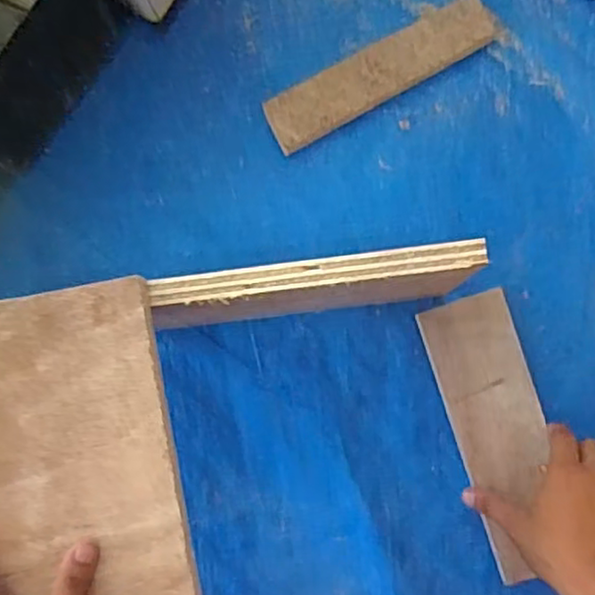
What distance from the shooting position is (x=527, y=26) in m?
0.65

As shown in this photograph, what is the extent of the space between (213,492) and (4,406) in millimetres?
235

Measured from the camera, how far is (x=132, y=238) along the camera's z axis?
649 millimetres

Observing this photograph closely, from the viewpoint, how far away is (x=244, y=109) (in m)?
0.65

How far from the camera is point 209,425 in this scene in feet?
2.01

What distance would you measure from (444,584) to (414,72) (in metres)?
0.47

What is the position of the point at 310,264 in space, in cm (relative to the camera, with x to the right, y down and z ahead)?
(0.8, -2.0, 46.5)

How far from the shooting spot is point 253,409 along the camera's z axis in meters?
0.61

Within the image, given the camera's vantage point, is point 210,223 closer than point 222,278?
No

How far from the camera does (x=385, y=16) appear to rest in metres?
0.66

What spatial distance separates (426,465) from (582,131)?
335mm

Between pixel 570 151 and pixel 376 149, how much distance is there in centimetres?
17.4

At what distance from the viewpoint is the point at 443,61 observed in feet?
2.07

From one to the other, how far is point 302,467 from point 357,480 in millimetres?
53

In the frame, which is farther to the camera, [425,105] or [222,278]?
[425,105]

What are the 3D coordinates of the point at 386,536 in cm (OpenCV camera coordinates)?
(8.2, 22.3, 59.1)

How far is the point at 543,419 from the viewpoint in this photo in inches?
23.34

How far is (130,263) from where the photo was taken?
650 mm

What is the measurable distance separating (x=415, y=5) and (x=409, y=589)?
541 mm

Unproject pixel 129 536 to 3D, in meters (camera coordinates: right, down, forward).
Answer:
(-0.114, 0.162, 0.424)
